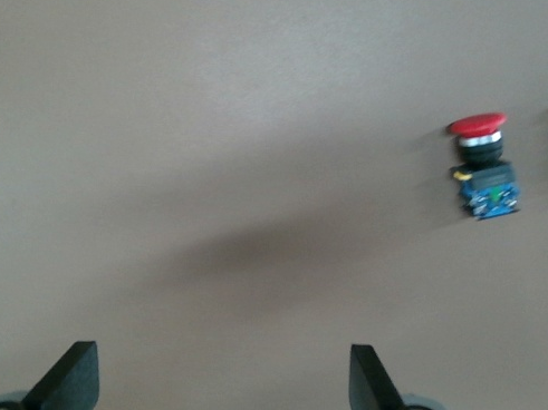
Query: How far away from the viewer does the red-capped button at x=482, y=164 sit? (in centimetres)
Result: 33.9 centimetres, roughly.
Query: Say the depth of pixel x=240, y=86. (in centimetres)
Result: Its depth is about 35.1 centimetres.
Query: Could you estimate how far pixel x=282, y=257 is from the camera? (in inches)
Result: Roughly 15.0 inches.
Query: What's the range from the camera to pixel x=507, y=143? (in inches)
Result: 14.1 inches.
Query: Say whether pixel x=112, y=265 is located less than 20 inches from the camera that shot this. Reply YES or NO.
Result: YES
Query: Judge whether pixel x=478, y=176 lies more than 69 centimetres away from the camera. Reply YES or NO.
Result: NO
